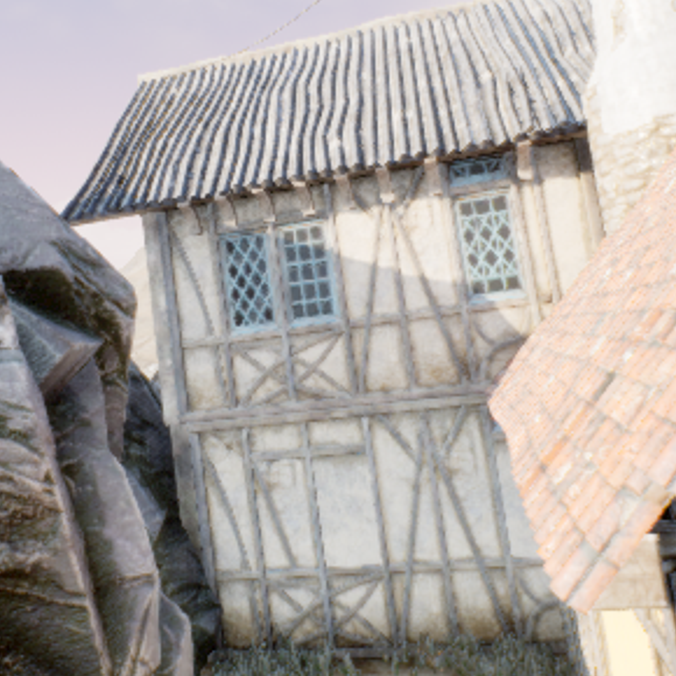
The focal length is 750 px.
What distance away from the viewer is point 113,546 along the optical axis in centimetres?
604

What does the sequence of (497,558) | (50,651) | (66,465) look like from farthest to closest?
(497,558)
(66,465)
(50,651)

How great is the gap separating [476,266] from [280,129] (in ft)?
10.7

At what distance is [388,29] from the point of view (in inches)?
472

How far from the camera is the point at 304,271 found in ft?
31.2

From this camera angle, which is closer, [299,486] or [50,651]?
[50,651]

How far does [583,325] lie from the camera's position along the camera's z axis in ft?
19.2

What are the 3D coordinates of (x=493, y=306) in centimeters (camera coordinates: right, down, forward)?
(180, -43, 915)

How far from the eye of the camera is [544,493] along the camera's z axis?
3578mm

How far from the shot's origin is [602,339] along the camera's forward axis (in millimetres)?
4775

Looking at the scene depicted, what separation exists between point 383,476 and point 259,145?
4.49 metres

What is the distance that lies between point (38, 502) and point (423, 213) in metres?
5.84

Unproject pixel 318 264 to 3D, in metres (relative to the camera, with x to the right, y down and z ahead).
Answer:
(-0.29, -0.97, 9.48)

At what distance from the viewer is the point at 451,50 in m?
10.8

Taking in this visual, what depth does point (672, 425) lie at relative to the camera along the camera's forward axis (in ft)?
8.50

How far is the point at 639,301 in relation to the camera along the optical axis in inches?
173

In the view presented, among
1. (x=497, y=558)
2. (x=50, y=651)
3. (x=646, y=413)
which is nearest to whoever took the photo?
(x=646, y=413)

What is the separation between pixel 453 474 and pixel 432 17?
7.31 m

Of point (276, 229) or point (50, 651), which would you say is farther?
point (276, 229)

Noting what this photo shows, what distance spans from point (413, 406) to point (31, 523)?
5173 mm

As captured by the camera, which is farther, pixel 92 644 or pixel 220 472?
pixel 220 472

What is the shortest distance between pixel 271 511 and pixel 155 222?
4056 millimetres

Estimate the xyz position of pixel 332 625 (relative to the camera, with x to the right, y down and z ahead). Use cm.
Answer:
(-13, 342, 958)
